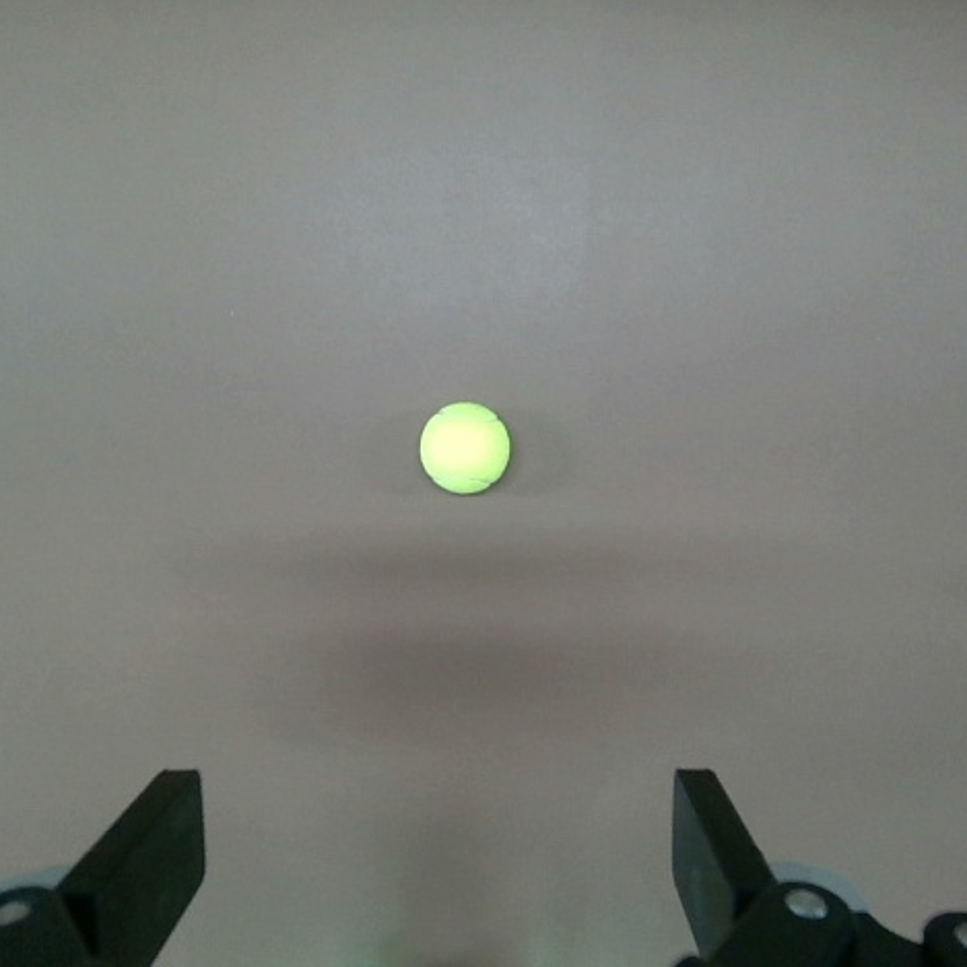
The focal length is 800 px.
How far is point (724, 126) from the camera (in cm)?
57.4
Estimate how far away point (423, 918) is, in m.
0.685
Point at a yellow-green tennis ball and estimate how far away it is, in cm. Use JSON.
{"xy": [464, 440], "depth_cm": 56.7}
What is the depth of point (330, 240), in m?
0.597
